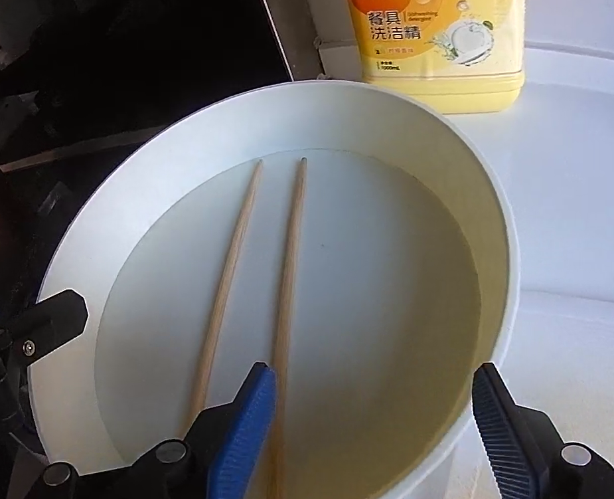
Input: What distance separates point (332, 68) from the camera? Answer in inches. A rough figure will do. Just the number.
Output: 16
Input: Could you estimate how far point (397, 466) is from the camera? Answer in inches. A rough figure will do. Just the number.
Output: 7
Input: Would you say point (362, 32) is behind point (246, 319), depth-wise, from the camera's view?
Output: yep
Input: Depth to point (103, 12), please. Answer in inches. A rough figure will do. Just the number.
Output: 13
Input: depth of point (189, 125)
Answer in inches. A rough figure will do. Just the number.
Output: 12
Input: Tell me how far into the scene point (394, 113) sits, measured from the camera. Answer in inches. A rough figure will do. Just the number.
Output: 9
